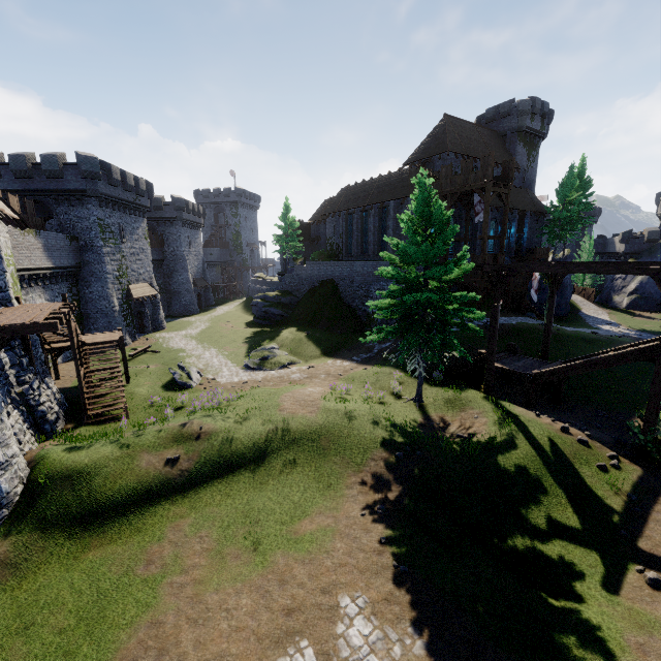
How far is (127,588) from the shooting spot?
8.52 metres

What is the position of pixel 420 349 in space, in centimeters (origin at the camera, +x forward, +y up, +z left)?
(1675, -97, -458)

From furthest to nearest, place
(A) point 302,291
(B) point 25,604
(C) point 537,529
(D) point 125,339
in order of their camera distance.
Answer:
(A) point 302,291, (D) point 125,339, (C) point 537,529, (B) point 25,604

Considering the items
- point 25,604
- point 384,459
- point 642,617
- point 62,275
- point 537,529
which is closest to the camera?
point 642,617

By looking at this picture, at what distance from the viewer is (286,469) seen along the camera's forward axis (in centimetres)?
1295

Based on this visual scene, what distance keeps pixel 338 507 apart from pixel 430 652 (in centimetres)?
469

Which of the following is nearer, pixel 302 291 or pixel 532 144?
pixel 302 291

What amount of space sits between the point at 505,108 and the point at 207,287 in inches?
2094

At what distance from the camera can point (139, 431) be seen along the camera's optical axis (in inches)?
559

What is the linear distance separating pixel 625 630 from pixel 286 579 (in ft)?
24.3

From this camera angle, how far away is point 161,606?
7.98 meters

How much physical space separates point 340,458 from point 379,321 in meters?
17.9

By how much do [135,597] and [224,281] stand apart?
212 ft

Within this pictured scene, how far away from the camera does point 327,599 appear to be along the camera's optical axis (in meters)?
7.89

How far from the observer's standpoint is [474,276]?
29453 mm

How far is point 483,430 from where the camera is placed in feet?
46.0

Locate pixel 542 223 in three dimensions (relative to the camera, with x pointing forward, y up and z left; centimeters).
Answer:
(4662, 1508, -2994)

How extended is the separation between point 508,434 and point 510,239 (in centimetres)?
3720

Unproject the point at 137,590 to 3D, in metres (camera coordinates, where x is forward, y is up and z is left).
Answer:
(8.46, -6.65, 4.93)

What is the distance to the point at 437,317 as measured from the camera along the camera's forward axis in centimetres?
1584

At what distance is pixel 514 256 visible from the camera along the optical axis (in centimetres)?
4281

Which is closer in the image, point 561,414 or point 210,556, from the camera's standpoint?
point 210,556

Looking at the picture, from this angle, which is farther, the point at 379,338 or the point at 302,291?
the point at 302,291
